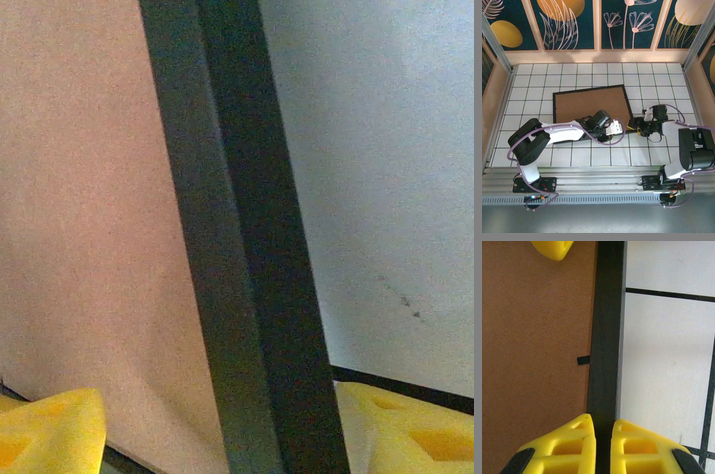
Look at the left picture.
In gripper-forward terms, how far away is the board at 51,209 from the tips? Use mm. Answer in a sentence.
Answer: The along-axis distance from the fingertips to the board at 51,209 works out to 101 millimetres.
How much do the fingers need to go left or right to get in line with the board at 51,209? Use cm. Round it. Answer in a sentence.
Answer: The side offset from the fingertips to the board at 51,209 works out to 7 centimetres to the left.
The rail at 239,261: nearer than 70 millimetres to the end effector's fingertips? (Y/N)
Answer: Y
